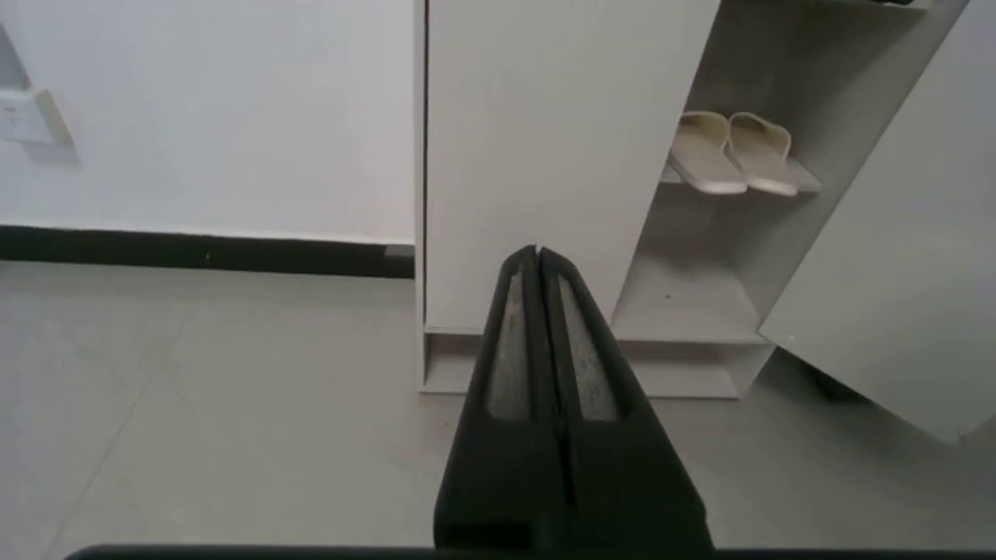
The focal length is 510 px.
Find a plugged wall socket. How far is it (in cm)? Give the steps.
Position in the image: (33, 125)
Endpoints: (35, 87), (35, 142)
Size in the image = 142 - 87 = 55 px
True size ≈ 6.7 cm
Depth = focal length × true size / size in the image = 510 × 6.7 / 55 = 62.1 cm
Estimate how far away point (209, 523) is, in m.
0.533
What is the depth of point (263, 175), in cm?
69.4
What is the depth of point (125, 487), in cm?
55.0
